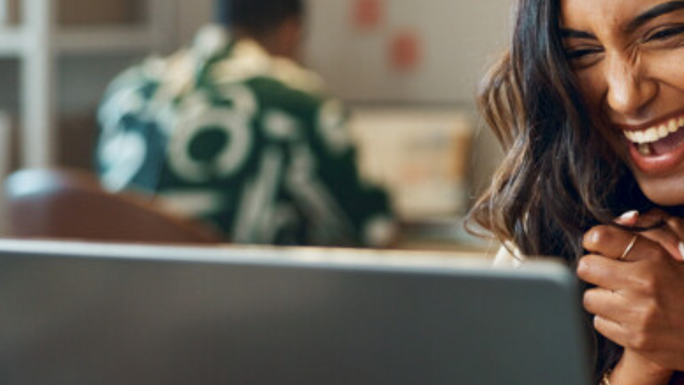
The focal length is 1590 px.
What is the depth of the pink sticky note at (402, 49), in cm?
390.2
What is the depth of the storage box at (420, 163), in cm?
365.6
